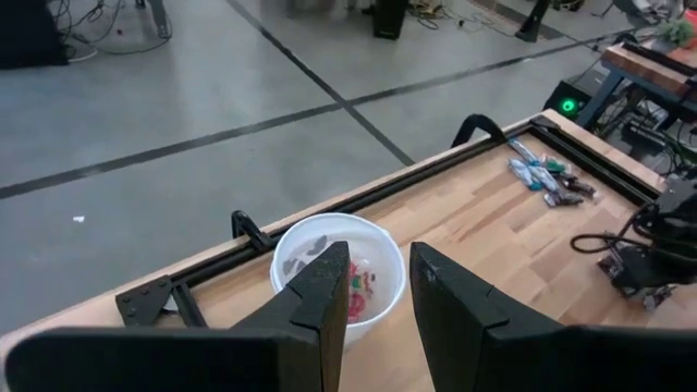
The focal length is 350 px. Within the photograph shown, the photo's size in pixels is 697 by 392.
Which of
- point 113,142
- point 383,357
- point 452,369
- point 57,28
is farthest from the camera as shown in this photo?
point 57,28

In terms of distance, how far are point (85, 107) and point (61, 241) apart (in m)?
0.978

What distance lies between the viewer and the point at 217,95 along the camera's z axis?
2299mm

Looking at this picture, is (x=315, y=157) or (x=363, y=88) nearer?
(x=315, y=157)

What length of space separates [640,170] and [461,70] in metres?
2.635

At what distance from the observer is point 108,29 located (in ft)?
8.567

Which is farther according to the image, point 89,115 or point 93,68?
point 93,68

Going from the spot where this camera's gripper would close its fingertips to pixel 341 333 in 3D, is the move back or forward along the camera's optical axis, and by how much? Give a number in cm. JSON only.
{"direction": "back", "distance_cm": 2.4}

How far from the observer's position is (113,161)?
173.8 centimetres

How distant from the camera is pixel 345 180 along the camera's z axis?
6.365 ft

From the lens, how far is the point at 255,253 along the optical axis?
50.1 cm

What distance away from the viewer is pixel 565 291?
56.4 centimetres

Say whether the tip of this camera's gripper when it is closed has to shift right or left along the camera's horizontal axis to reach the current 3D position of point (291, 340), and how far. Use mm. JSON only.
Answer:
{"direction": "left", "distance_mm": 17}

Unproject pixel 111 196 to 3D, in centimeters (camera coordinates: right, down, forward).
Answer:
(-108.6, -1.0, 158.8)

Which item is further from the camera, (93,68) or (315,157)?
(93,68)

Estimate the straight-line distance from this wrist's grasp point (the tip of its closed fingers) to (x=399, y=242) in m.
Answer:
0.472

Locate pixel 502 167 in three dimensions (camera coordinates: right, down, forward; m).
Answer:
(0.332, -0.069, 0.769)

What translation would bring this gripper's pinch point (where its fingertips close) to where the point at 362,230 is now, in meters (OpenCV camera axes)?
(0.004, 0.021, 0.335)

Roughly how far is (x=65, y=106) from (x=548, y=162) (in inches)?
94.72

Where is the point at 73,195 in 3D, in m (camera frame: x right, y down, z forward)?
(-1.237, -0.015, 1.556)

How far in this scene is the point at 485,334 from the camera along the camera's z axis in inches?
2.36

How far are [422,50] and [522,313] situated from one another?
3648mm

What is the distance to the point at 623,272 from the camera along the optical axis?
0.559 meters

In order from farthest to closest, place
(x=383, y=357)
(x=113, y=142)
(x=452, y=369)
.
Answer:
(x=113, y=142)
(x=383, y=357)
(x=452, y=369)

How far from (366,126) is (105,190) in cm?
149.6

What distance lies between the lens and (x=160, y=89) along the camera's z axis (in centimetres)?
222.5

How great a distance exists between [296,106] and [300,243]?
2.065 metres
